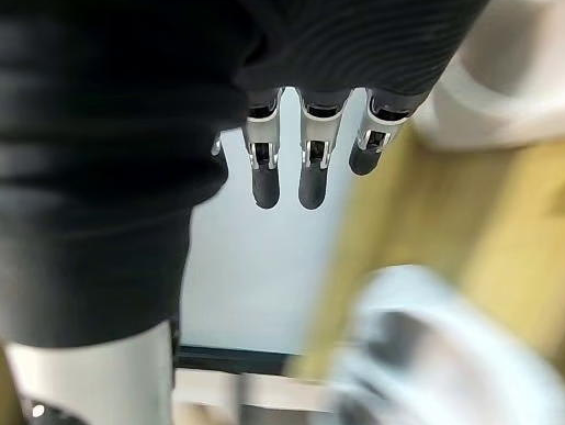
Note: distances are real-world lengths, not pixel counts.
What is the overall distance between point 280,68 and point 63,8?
4.0 centimetres

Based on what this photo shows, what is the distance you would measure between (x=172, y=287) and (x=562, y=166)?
0.809 feet

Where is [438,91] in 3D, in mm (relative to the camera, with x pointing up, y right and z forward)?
(97, 126, 269)

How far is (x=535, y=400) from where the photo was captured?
0.630 feet

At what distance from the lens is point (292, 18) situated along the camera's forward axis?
56mm

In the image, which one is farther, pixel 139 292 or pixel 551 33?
pixel 551 33

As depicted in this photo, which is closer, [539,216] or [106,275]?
[106,275]

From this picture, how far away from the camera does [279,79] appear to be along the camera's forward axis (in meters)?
0.074

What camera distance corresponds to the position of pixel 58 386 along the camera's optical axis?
5.6 centimetres

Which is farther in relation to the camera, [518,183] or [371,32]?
[518,183]

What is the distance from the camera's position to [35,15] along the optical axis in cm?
4.0

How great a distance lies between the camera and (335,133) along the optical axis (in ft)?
0.458

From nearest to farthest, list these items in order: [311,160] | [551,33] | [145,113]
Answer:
[145,113]
[311,160]
[551,33]

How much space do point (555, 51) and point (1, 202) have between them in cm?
25.7

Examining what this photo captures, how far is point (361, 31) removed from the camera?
0.203 feet

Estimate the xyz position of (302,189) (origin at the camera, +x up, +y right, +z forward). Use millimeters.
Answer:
(12, 10, 167)

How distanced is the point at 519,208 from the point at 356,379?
0.216m

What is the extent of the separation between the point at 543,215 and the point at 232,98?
237 millimetres

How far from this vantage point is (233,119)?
2.34 inches

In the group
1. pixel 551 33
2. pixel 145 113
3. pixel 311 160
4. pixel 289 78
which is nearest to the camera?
pixel 145 113

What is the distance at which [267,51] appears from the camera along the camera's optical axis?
0.063 meters

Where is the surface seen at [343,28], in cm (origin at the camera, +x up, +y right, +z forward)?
(3.3, 1.1, 6.1)

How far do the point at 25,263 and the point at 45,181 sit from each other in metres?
0.014
